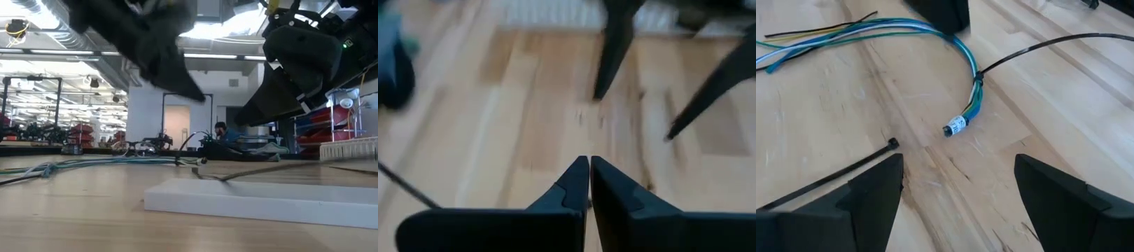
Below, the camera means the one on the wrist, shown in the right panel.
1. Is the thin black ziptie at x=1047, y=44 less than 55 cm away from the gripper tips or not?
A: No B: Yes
B
